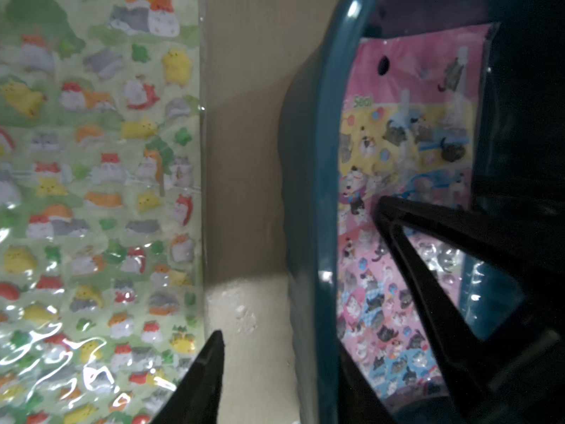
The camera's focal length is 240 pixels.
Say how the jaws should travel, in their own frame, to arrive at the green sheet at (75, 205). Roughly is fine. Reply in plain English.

To land the fingertips on the green sheet at (75, 205), translate the gripper 81 millimeters to the left, 45 millimeters up and 24 millimeters forward.

